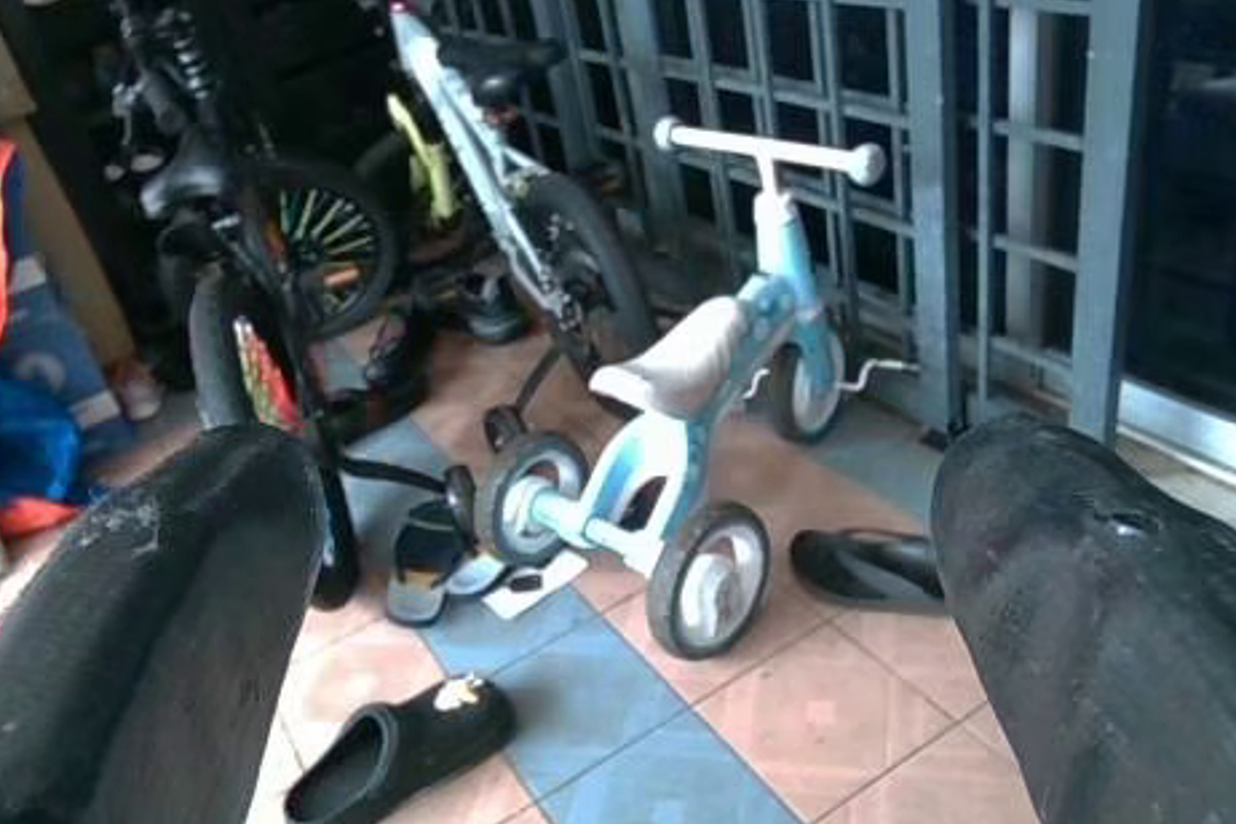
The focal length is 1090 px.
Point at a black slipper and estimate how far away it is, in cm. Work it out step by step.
Location: (386, 753)
Edge pixels: (284, 819), (498, 688)
Size in the image = sqrt((498 - 284)**2 + (819 - 688)**2) = 251 px
Physical size ~ 25.4 cm
Distance from the camera = focal length * physical size / size in the image = 1090 * 25.4 / 251 = 110.3 cm
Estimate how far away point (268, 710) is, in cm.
9.0
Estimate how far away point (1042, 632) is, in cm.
8.1
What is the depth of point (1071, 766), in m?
0.078
